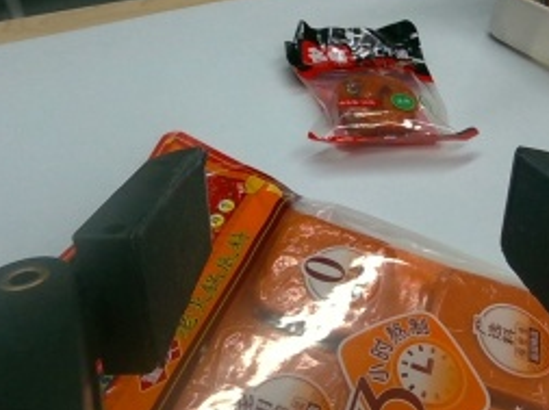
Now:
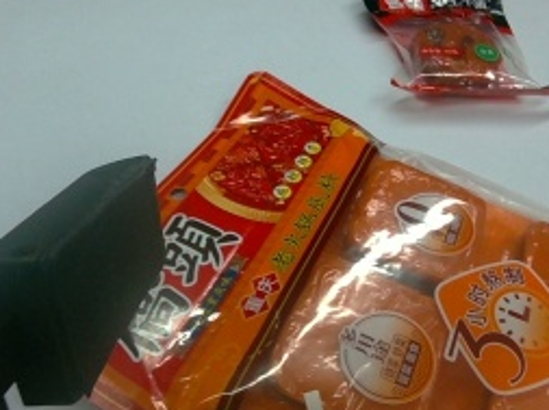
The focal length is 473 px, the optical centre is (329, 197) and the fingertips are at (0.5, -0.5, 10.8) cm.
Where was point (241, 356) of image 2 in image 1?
out of view
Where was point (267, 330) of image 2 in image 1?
[163, 402]
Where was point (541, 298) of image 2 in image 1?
[445, 348]
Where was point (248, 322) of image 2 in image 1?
[144, 394]
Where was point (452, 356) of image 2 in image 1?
out of view
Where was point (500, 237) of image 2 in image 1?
[408, 287]
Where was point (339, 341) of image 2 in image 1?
[236, 409]
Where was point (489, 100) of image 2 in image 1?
[408, 147]
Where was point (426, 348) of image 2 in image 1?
out of view
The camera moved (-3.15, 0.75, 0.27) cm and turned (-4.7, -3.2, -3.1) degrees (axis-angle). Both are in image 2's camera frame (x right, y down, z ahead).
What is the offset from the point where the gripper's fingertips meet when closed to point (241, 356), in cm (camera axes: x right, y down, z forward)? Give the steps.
Match in image 1: out of view, so can't triangulate
Estimated depth ≈ 17.1 cm
Right of the camera = (x − centre x) × depth ÷ focal length = (241 − 329) × 17.1 ÷ 473 = -3.2 cm
Down from the camera = (y − centre y) × depth ÷ focal length = (356 − 197) × 17.1 ÷ 473 = 5.7 cm
Offset = (right, down, depth) − fingertips = (-3.2, 5.7, 17.1) − (0.5, -0.5, 10.8) = (-3.7, 6.2, 6.3) cm
Between the fingers? no
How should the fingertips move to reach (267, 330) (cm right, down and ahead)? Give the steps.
Match in image 1: (163, 402)
Lens distortion: small
Corrected for the turn = (163, 402) rotated by (4.7, 3.2, 3.1) degrees = (187, 346)
Disparity in x = 187 − 267 = -80 px
Pixels from centre = 187 − 329 = -142 px
Depth = (focal length × move right − pixels from centre × move ahead) ÷ disparity = (473 × (-3.15) − (-142) × 0.27) ÷ (-80) = (-1489.95 − (-38.34)) ÷ (-80) = -1451.61 ÷ (-80) = 18.1 cm
Right of the camera = (x − centre x) × depth ÷ focal length = (267 − 329) × 18.1 ÷ 473 = -2.4 cm
Down from the camera = (y − centre y) × depth ÷ focal length = (330 − 197) × 18.1 ÷ 473 = 5.1 cm
Offset = (right, down, depth) − fingertips = (-2.4, 5.1, 18.1) − (0.5, -0.5, 10.8) = (-2.9, 5.6, 7.3) cm
Between the fingers? no
